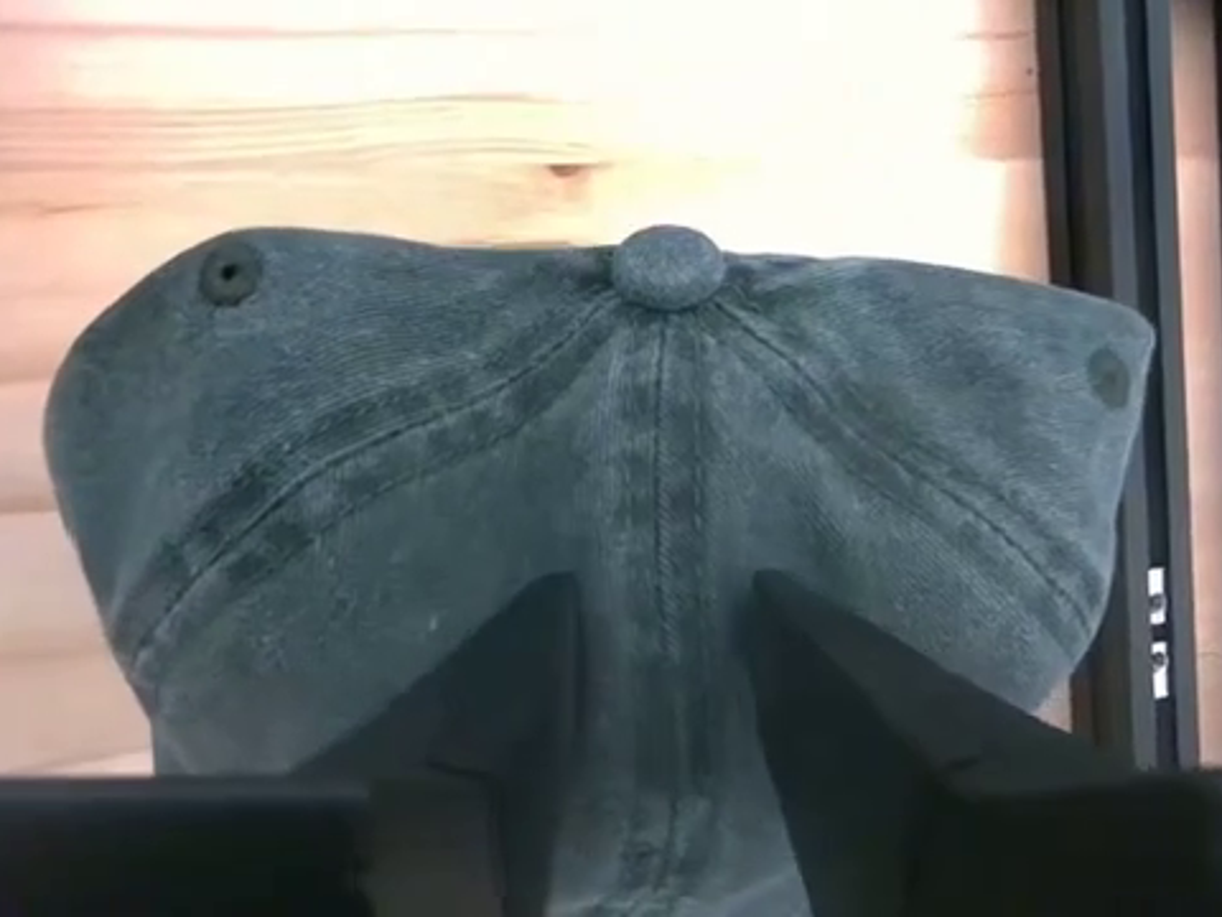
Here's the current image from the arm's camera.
<question>If a tracker's offset is estimated x minus true x (rightward positive), and it put the estimate on the top button at (668,268) when the truth was the hat, is the offset negative or positive?</question>
<answer>positive</answer>
<question>Which way, left or right, should you tell someone standing in front of the camera and facing it to turn so the hat is straight ahead?</question>
<answer>right</answer>
